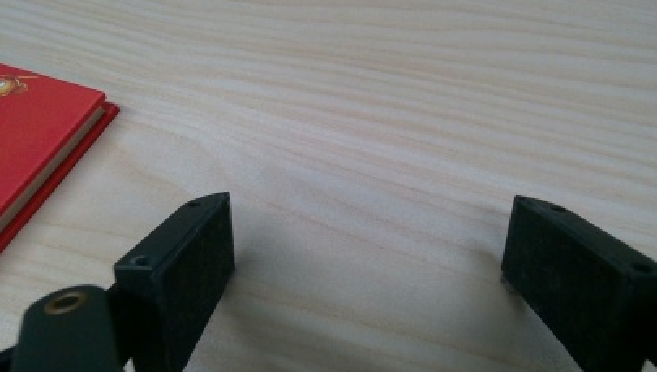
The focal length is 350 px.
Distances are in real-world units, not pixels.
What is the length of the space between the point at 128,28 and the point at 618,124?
201 mm

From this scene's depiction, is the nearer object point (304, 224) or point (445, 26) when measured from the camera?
point (304, 224)

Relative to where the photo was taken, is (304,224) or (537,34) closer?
(304,224)

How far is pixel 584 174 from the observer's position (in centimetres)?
11.7

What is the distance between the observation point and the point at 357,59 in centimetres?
14.4

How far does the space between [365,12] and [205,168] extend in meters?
0.101

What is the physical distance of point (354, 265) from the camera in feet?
0.336

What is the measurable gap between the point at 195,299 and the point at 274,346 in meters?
0.032

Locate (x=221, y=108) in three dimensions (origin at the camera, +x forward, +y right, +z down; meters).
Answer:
(0.132, -0.040, -0.029)

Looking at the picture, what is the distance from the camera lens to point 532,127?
0.415ft

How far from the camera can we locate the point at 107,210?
111 mm

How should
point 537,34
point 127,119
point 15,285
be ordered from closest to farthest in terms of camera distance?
1. point 15,285
2. point 127,119
3. point 537,34

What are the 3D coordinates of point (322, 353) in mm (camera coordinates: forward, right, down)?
(91, -2, 43)

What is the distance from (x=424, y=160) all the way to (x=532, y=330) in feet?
0.194

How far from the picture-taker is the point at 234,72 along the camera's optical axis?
0.141 meters

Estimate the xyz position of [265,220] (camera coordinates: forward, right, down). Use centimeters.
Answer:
(10.9, -1.9, 1.1)

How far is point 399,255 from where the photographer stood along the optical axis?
104 mm

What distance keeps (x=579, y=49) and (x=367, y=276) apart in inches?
5.29

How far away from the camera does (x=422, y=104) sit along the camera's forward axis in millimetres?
132

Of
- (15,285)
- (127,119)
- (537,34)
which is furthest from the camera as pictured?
(537,34)

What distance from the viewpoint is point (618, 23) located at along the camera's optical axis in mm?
154

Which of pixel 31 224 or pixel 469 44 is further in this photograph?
pixel 469 44
